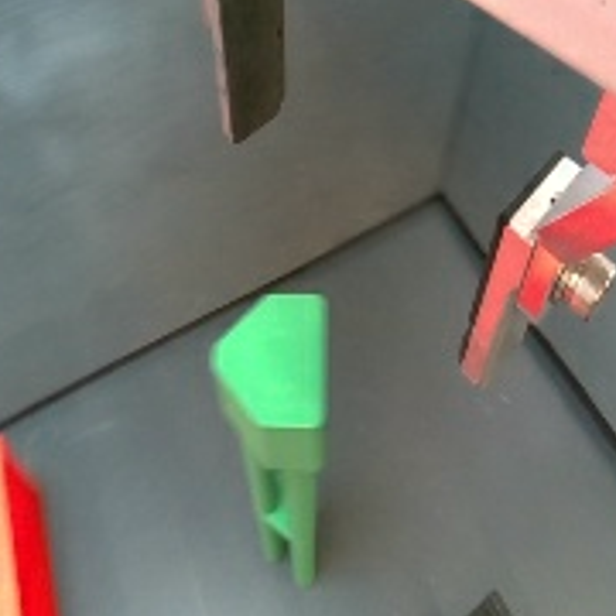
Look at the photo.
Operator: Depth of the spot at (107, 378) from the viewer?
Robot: About 355 millimetres.
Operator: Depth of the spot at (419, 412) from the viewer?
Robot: About 338 millimetres.
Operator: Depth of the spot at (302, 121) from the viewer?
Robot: About 373 millimetres.
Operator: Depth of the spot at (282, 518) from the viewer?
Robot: About 253 millimetres.
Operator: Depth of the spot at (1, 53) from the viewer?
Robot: About 313 millimetres.
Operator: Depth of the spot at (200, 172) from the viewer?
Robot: About 355 millimetres.
